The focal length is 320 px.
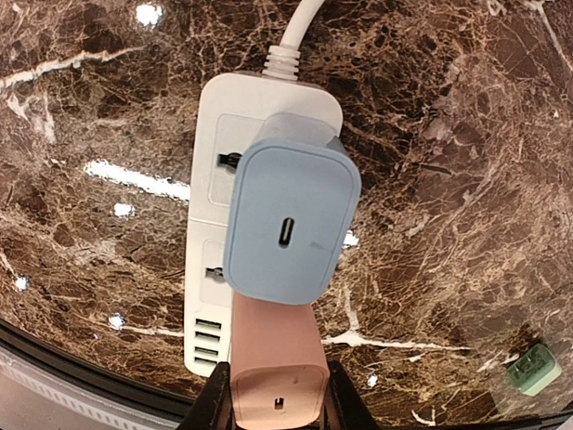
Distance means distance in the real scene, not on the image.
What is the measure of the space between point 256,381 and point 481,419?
0.340 meters

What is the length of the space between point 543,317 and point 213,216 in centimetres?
25.6

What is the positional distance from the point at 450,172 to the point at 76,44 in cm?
19.1

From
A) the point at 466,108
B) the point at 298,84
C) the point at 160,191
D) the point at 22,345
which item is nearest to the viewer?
the point at 298,84

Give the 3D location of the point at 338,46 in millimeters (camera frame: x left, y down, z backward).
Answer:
(-22, -69, -117)

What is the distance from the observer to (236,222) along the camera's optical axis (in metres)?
0.072

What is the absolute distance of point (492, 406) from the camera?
244mm

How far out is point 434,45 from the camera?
0.376 ft

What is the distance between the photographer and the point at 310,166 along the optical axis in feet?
0.215

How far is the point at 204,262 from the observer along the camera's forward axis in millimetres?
127

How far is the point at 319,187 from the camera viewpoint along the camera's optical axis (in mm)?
67

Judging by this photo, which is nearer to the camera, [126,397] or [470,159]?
[470,159]

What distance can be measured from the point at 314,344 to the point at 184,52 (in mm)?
121

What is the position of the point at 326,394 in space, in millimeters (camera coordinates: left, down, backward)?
(-12, 52, -82)

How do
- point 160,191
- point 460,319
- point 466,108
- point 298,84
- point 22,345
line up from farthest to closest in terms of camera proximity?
point 22,345 > point 460,319 > point 160,191 > point 466,108 > point 298,84

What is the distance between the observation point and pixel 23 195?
148 mm

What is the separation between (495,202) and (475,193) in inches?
0.61

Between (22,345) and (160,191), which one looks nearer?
(160,191)

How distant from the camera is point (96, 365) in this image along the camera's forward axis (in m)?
0.216

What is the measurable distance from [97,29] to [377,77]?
12.9 centimetres

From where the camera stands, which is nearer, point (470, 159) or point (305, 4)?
point (305, 4)

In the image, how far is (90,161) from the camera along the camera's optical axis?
0.139 m

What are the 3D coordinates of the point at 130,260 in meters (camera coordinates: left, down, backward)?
(0.089, 0.026, -0.165)
